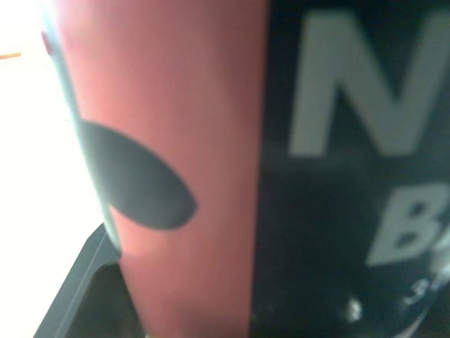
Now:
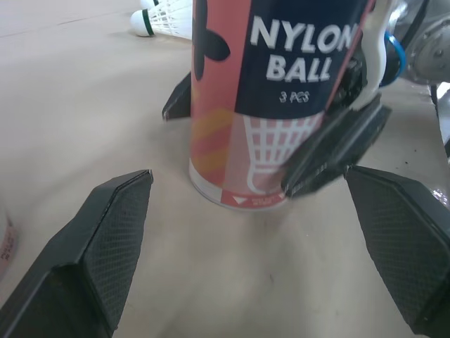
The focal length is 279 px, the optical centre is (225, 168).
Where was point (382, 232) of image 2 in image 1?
on the gripper
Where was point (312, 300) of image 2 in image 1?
out of view
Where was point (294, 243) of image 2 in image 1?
out of view
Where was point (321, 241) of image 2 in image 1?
out of view
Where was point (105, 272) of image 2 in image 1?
on the gripper
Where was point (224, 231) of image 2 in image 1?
out of view
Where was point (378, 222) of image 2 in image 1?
on the gripper
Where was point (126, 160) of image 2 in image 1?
out of view
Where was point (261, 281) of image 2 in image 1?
out of view
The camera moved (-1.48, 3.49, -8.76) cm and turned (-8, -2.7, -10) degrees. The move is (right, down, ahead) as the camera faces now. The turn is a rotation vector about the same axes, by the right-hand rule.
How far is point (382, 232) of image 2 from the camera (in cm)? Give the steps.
Match in image 1: it moves with the camera, so can't triangulate
Depth by eye ≈ 7.8 cm
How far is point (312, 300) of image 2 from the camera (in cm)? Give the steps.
Match in image 1: out of view, so can't triangulate
Depth by eye ≈ 10.7 cm
